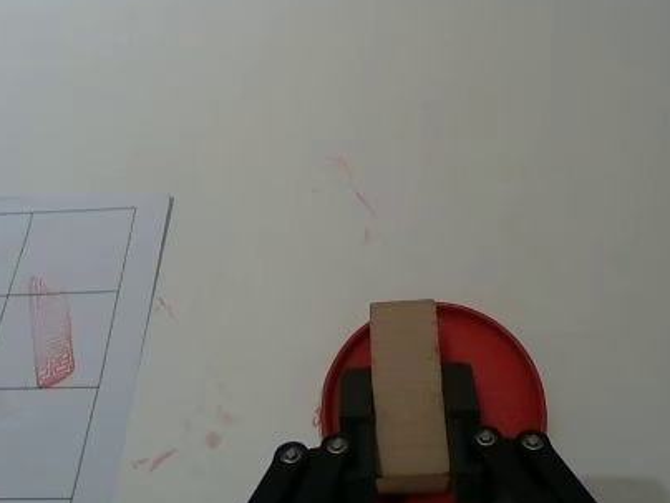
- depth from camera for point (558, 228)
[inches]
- around 9.9 inches
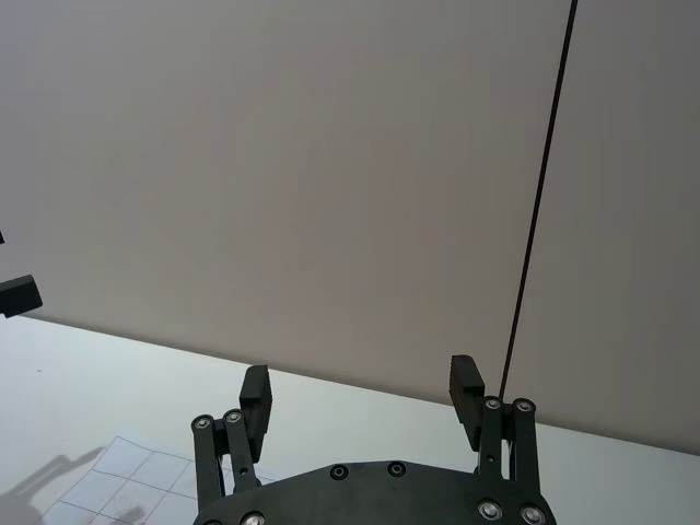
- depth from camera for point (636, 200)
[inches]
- around 15.2 inches
